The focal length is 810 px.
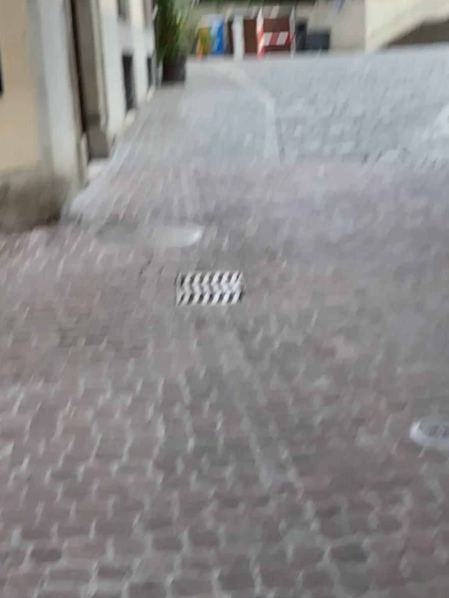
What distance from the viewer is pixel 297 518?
2.44 m

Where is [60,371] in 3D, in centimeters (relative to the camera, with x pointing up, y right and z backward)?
(-31, -69, -349)

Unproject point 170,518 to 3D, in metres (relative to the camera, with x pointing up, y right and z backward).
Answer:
(-0.65, -0.16, -2.45)

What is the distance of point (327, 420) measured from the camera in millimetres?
3013

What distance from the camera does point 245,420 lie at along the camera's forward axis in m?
3.04

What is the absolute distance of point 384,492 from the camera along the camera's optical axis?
255 centimetres

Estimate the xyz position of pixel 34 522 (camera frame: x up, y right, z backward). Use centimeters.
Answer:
(-65, -55, -243)

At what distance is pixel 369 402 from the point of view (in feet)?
10.3

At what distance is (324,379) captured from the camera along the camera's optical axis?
132 inches

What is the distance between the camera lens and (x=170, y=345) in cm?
376

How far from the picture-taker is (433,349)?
3568 mm

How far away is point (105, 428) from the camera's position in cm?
299
